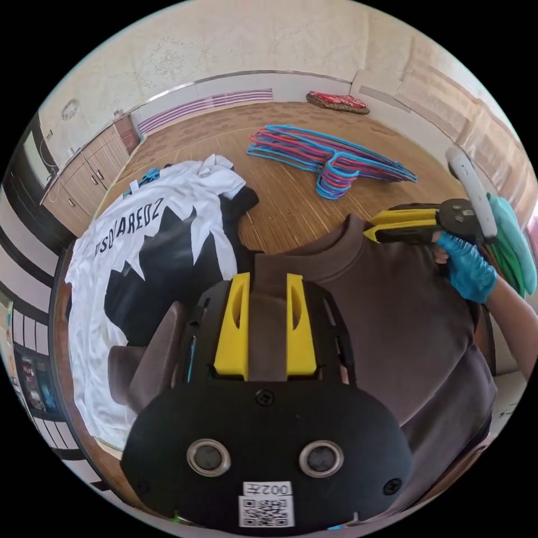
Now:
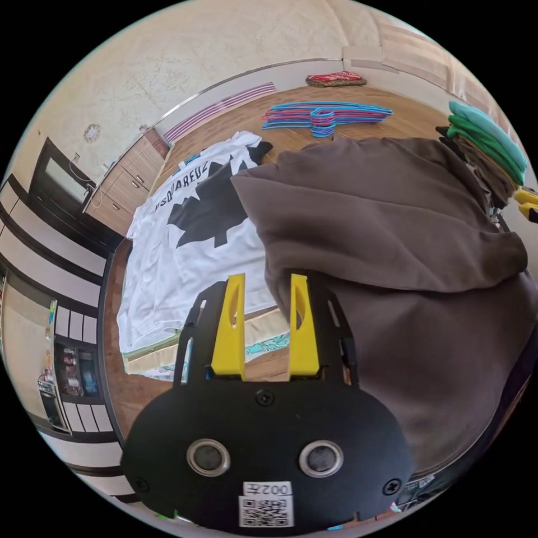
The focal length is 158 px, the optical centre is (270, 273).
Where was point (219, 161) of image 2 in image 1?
[176, 210]
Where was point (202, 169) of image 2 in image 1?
[152, 212]
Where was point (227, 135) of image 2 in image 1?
[202, 148]
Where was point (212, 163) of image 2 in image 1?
[166, 208]
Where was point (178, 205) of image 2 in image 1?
[115, 272]
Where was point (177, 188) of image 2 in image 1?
[119, 231]
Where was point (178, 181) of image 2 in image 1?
[122, 219]
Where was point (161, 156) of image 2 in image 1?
[127, 151]
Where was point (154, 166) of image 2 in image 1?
[118, 162]
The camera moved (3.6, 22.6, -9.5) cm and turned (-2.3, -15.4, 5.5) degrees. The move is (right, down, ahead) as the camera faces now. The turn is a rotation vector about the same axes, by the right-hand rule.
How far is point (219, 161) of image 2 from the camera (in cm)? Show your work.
Match in image 1: (176, 210)
Lens distortion: too large to triangulate
Depth ≈ 40.8 cm
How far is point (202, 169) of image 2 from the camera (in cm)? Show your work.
Match in image 1: (152, 212)
Lens distortion: too large to triangulate
Depth ≈ 44.1 cm
